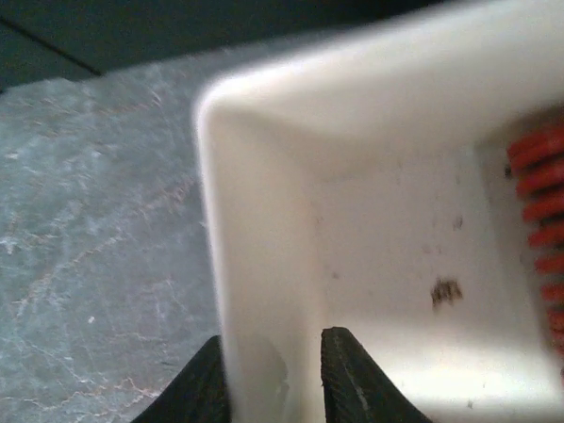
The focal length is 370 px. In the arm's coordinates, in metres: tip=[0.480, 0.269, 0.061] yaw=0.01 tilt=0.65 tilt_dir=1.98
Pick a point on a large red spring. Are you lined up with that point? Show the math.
Large red spring: pixel (540, 155)
Going straight down, the gripper lands at: (308, 323)
Error right in the picture ~ 0.077 m
Error up in the picture ~ 0.056 m
Picture right, in the arm's axes = (cos(yaw), sin(yaw)) = (cos(0.01), sin(0.01)) = (1.000, 0.010)
Picture up, in the arm's axes = (-sin(yaw), cos(yaw)) = (-0.010, 1.000)
Move = error right * picture right + error up * picture up = 0.077 * (1.000, 0.010) + 0.056 * (-0.010, 1.000) = (0.076, 0.057) m
New position = tip + move = (0.480, 0.269) + (0.076, 0.057) = (0.556, 0.326) m
Length of the move = sqrt(0.076**2 + 0.057**2) = 0.095 m
Lined up (within 0.02 m)? 0.095 >= 0.02, so no
